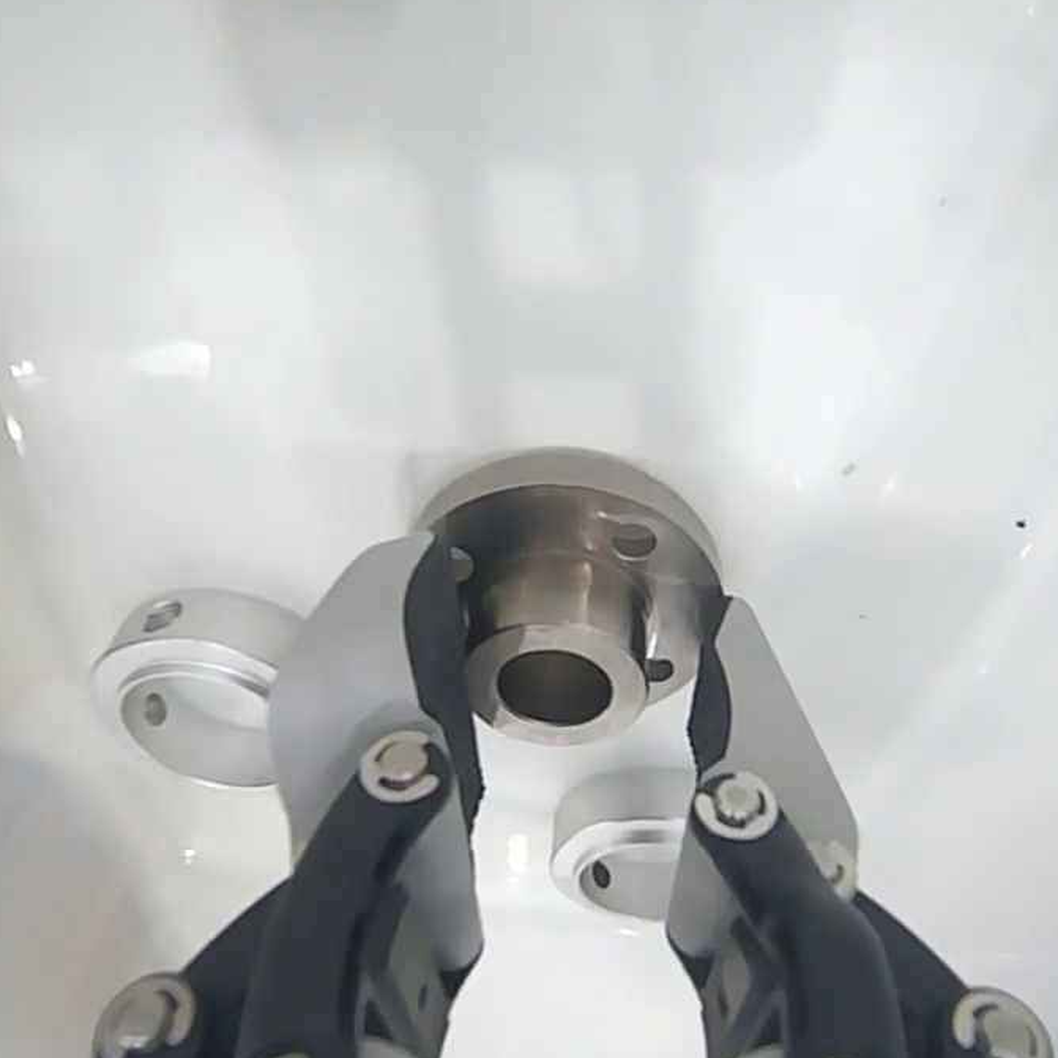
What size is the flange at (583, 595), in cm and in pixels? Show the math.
True size: about 4.8 cm
Endpoints: (542, 452), (622, 729)
Size in the image = sqrt((622 - 542)^2 + (729 - 452)^2) = 288 px
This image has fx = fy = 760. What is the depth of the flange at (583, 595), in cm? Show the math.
Depth = focal length * true size / size in the image = 760 * 4.8 / 288 = 12.7 cm
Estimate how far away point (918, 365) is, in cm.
10.4
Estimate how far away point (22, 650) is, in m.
0.157
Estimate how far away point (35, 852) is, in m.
0.179
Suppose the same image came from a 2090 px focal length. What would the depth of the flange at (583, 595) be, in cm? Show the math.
Depth = focal length * true size / size in the image = 2090 * 4.8 / 288 = 34.8 cm
